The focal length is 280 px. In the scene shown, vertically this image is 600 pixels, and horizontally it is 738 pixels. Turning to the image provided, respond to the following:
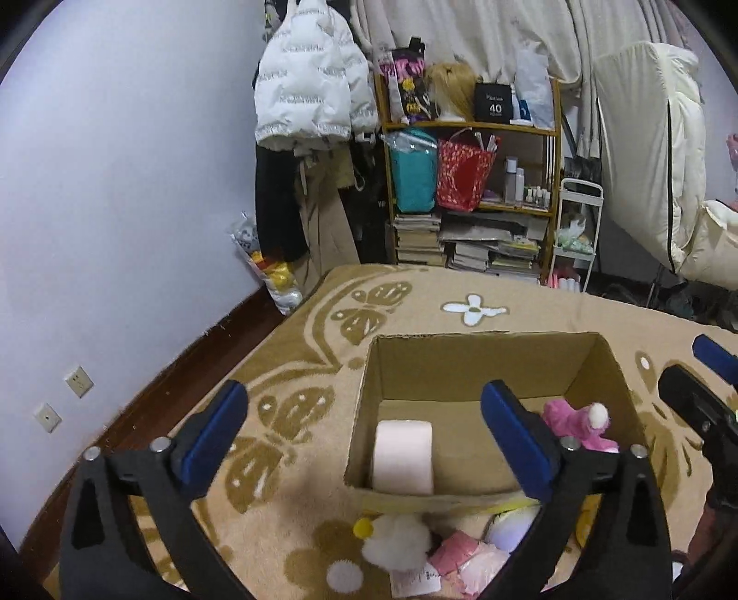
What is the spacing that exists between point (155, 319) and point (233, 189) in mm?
615

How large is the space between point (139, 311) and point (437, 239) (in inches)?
46.73

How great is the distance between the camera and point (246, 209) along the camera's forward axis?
112.6 centimetres

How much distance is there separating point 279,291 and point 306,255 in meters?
0.207

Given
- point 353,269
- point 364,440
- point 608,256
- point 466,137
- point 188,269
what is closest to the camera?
point 364,440

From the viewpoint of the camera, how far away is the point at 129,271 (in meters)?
0.723

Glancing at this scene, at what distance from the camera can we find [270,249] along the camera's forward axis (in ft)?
3.504

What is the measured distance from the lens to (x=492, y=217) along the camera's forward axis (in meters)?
1.052

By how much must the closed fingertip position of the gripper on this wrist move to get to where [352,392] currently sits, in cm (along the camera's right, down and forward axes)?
(-1.5, 7.8, 21.2)

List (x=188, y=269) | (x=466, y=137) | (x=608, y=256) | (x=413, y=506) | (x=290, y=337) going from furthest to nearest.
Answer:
1. (x=608, y=256)
2. (x=188, y=269)
3. (x=466, y=137)
4. (x=290, y=337)
5. (x=413, y=506)

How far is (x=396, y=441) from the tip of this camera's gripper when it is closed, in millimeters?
130

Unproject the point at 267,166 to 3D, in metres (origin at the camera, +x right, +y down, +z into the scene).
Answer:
(-0.358, -0.495, 0.924)

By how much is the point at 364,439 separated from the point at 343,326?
27.9 centimetres

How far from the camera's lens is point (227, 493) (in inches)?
9.43

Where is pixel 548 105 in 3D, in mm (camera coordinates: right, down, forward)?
(663, -707, 686)

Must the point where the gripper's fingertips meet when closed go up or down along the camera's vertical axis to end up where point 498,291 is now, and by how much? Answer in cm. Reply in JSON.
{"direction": "up", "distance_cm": 5.4}

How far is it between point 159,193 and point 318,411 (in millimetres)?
955

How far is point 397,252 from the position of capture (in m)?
1.219

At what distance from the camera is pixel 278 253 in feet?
3.593

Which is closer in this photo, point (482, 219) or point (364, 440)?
point (364, 440)

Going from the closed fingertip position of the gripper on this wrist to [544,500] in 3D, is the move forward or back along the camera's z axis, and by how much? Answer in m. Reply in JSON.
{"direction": "back", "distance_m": 0.079}

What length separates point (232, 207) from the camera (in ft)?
3.484

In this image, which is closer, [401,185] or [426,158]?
[426,158]

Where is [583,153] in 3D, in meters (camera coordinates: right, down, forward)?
(0.920, -0.623, 0.812)

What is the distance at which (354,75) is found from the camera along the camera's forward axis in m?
0.731

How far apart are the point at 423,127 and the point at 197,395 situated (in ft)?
4.458

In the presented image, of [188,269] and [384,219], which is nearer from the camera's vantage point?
[188,269]
